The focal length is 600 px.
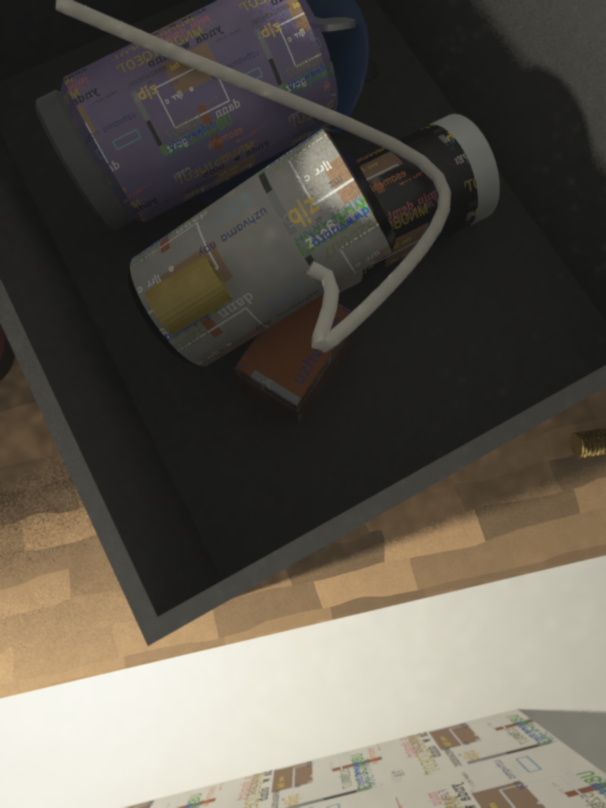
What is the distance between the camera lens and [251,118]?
12.35 inches

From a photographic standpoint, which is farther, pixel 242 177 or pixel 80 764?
pixel 80 764

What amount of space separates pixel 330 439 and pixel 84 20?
0.249 metres

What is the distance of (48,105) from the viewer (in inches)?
11.96

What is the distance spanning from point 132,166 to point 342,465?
20.1cm

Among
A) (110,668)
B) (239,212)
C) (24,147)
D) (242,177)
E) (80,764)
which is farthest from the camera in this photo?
(80,764)

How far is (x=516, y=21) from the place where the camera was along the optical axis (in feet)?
1.083

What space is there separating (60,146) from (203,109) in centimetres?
7.4

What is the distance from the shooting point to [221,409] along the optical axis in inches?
14.63

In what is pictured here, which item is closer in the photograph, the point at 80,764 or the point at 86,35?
the point at 86,35

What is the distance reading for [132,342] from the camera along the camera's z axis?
38.2 centimetres

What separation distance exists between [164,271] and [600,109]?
0.236m

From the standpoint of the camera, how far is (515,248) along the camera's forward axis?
0.397 meters

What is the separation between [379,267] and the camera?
1.172ft

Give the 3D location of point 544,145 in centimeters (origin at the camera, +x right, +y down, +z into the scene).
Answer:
(14.4, -15.4, 35.7)

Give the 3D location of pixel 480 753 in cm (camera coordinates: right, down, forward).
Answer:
(24.3, 48.0, 82.3)

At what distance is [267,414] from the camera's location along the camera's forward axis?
0.371 m
